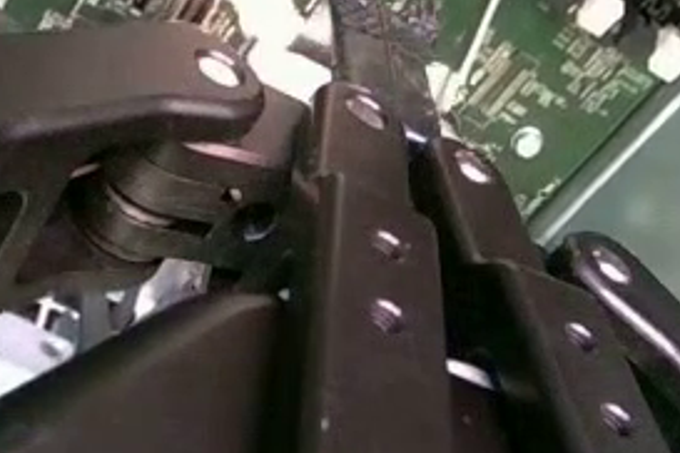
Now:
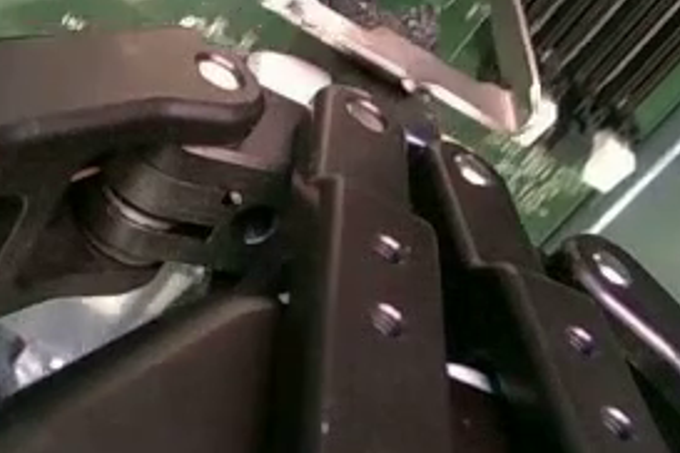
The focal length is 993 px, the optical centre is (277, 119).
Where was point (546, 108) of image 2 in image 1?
[615, 4]
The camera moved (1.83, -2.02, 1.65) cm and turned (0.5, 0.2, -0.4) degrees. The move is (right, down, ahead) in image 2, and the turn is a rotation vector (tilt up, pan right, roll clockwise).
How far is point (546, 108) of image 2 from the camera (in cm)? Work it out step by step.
Same point in image 1: (615, 4)
Lens distortion: small
Corrected for the turn = (615, 4) rotated by (-0.5, -0.2, 0.4) degrees = (612, 15)
Disparity in y = 15 - 108 = -93 px
Pixels from centre = 15 - 119 = -104 px
Depth = (focal length * move down - pixels from centre * move ahead) / disparity = (993 * (-2.02) - (-104) * 1.65) / (-93) = (-2005.86 - (-171.6)) / (-93) = -1834.26 / (-93) = 19.7 cm
